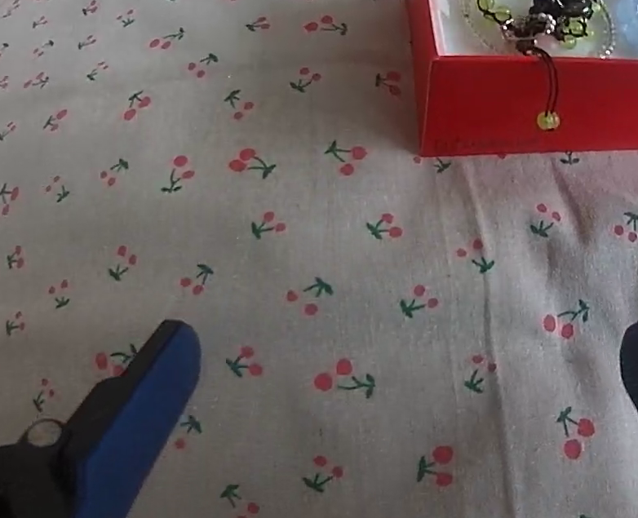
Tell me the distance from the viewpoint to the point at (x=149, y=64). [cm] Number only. 21.5
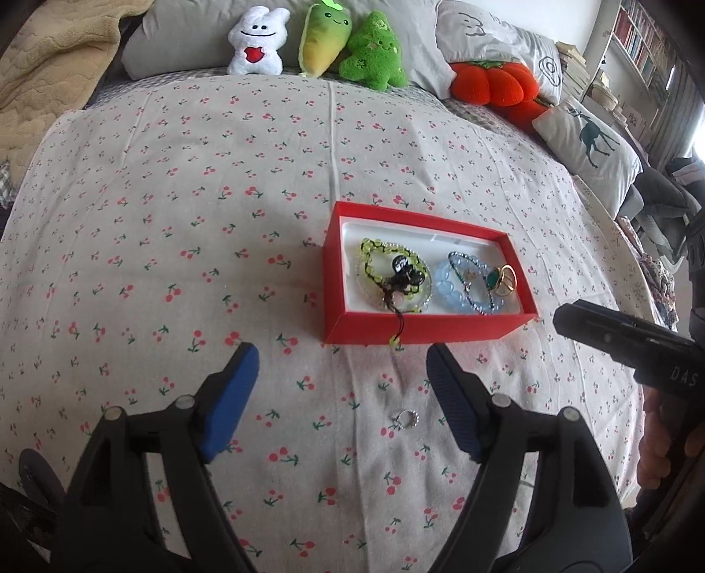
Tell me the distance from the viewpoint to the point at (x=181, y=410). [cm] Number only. 6.6
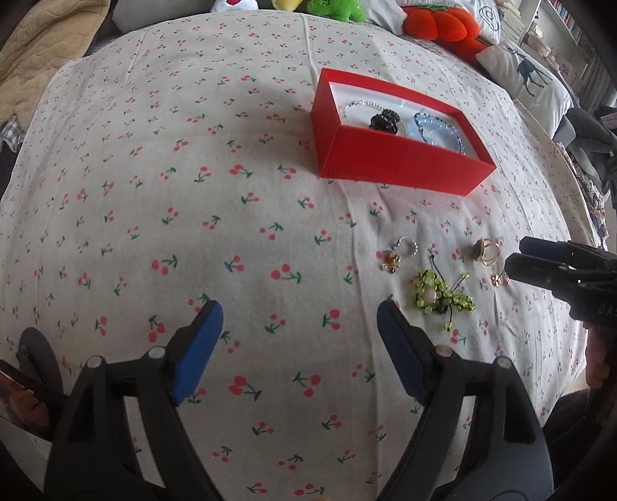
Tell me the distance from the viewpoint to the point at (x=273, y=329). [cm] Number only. 13.4
